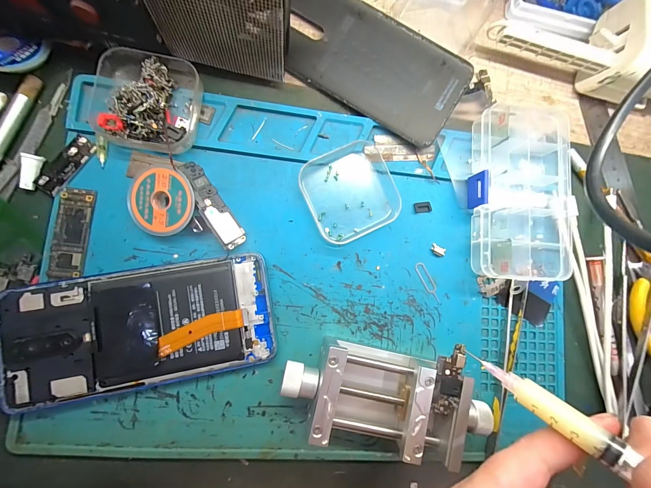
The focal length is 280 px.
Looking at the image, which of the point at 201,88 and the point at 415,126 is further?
the point at 415,126

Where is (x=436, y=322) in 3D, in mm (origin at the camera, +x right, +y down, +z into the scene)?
(84, 60, 211)

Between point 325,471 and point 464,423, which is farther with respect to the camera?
point 325,471

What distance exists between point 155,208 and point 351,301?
5.82 inches

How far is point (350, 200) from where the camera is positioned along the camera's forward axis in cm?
20.9

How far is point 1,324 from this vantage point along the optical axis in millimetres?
167

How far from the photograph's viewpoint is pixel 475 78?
0.234 m

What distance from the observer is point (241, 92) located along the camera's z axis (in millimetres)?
211

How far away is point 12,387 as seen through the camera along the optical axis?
0.166 m

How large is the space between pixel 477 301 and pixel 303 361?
140 millimetres

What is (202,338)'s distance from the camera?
183mm

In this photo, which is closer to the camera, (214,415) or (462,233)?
(214,415)

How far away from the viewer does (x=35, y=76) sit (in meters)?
0.184

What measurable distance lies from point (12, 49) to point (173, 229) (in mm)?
151

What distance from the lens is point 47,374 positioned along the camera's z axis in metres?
0.169

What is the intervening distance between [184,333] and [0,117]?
0.609 feet

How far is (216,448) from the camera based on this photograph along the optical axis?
0.185 metres

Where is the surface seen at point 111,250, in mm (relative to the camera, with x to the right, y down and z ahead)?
(-143, 5, 186)

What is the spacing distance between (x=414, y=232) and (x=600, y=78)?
0.646 ft

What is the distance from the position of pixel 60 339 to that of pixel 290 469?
0.558ft

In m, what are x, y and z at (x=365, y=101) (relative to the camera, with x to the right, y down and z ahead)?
(0.031, -0.110, 0.216)
